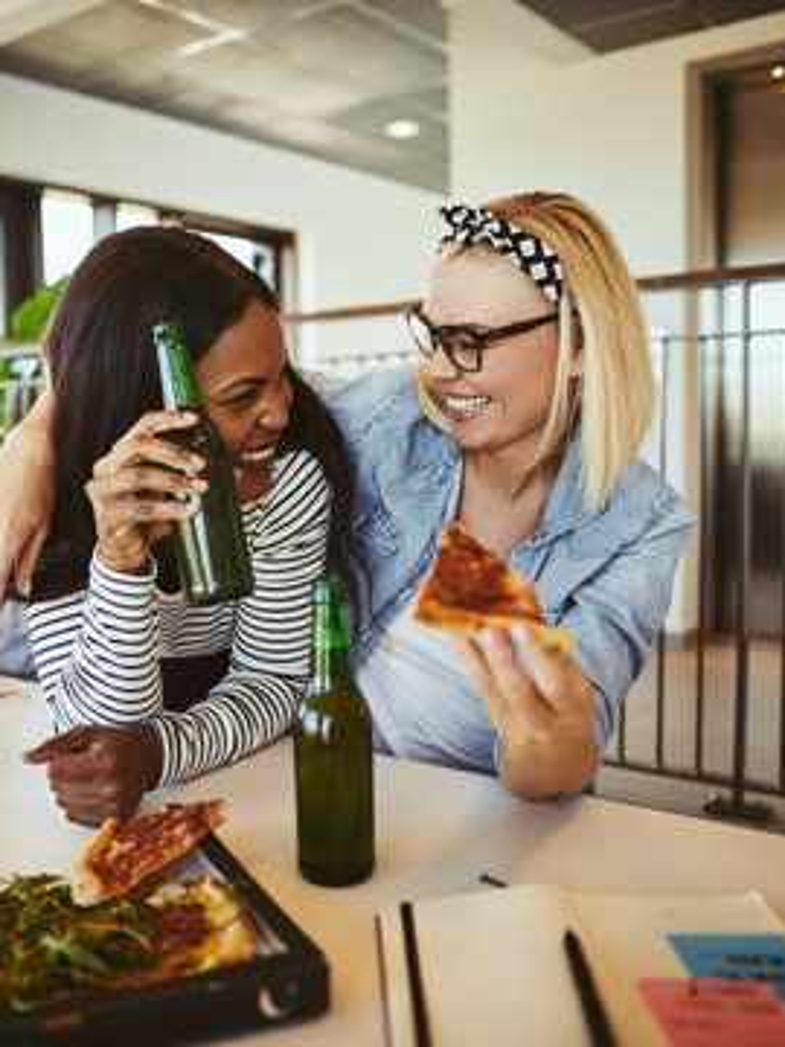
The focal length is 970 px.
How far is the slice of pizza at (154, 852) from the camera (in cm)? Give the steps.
Edges: (72, 897), (221, 799)
True size ~ 15.9 cm
Apparent size = sqrt((221 - 72)**2 + (897 - 799)**2) = 178 px
Distance from the camera = focal length * true size / apparent size = 970 * 15.9 / 178 = 86.6 cm
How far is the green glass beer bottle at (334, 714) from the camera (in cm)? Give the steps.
Edges: (330, 576), (336, 888)
True size ~ 28.5 cm
Apparent size = sqrt((336 - 330)**2 + (888 - 576)**2) = 312 px
Distance from the camera = focal length * true size / apparent size = 970 * 28.5 / 312 = 88.6 cm
